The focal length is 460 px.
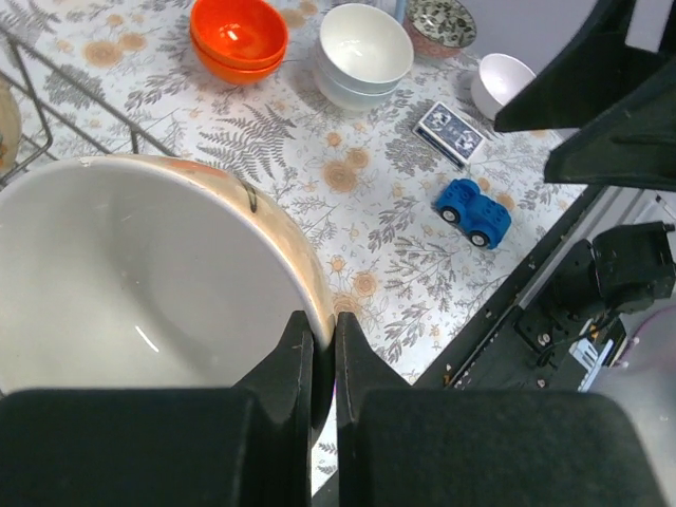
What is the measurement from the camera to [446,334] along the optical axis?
1.713ft

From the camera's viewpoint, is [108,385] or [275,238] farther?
[108,385]

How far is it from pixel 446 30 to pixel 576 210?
33.4cm

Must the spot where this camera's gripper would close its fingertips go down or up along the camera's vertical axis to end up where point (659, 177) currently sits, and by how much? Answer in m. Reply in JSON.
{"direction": "up", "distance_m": 0.058}

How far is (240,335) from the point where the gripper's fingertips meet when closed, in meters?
0.05

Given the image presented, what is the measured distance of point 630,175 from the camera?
0.23 metres

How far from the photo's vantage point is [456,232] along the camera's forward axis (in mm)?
586

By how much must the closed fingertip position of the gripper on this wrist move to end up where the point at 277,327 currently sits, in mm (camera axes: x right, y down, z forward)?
(-21, 9, 28)

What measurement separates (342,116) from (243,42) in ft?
0.50

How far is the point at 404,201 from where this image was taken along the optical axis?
0.58m

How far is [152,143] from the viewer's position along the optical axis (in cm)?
50.4

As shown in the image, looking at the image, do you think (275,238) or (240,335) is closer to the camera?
(275,238)

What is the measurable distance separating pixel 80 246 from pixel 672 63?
10.19 inches

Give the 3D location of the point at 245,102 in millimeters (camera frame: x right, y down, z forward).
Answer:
(-115, -188, 567)

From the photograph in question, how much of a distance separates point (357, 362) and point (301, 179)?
46.6 cm

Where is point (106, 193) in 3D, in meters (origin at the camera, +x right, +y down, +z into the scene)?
(-0.075, -0.019, 0.146)

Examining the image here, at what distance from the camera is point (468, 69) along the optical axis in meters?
0.73

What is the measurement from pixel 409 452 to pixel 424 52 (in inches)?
28.28

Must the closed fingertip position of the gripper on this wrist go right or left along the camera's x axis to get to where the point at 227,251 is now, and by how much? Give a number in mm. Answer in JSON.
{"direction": "left", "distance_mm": 40}

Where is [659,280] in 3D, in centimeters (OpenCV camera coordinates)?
(32.4, 2.7, 45.4)

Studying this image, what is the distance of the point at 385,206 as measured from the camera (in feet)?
1.86

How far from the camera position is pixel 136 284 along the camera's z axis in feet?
0.60

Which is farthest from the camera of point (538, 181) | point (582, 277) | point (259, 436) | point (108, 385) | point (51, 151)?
point (538, 181)

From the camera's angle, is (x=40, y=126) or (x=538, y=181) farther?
(x=538, y=181)

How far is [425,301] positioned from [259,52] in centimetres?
36.0

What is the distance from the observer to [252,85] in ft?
1.91

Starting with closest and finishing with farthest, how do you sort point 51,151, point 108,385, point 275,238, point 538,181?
point 275,238 → point 108,385 → point 51,151 → point 538,181
